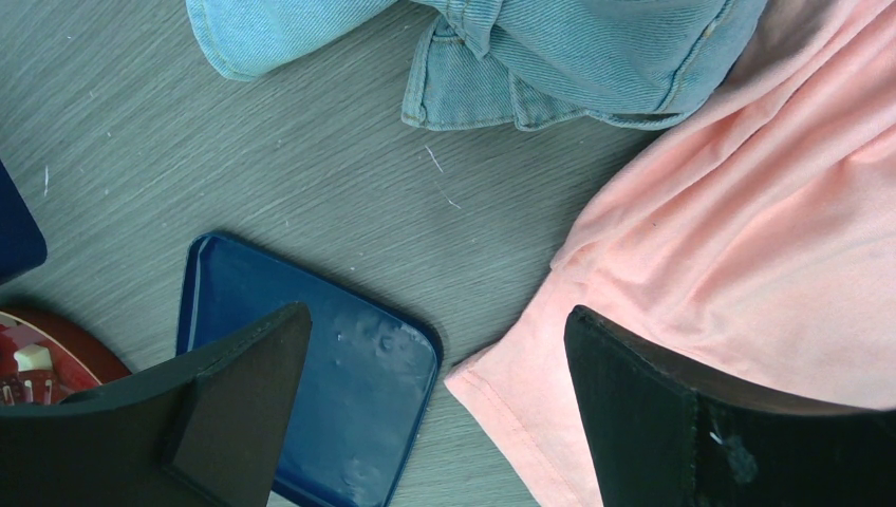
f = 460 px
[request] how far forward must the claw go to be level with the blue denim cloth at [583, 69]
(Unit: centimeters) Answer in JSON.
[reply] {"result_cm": 6.8}
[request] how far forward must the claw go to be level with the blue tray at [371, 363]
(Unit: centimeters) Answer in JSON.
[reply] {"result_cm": 5.5}
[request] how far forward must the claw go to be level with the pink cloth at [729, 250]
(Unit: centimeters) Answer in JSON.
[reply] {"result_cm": 5.3}
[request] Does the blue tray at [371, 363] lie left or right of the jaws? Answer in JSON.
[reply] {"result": "left"}
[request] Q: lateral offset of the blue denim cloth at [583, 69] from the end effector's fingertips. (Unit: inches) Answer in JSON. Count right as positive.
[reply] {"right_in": 2.0}
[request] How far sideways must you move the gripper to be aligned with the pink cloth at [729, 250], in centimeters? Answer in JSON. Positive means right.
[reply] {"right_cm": 13.4}
